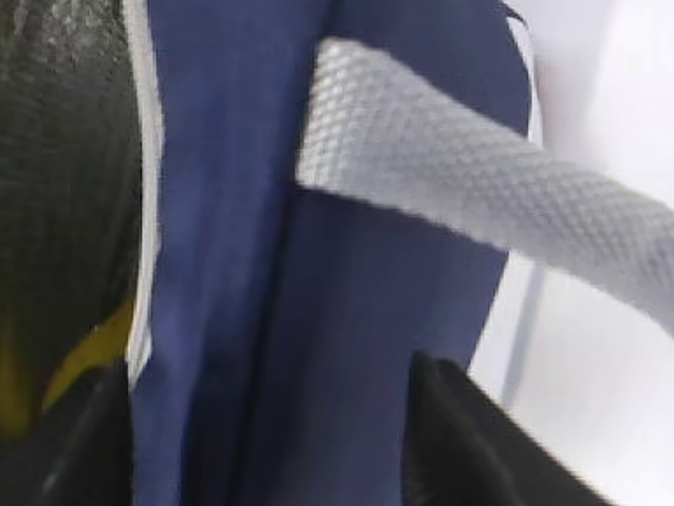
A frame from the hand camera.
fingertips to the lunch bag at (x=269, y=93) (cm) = 4.5
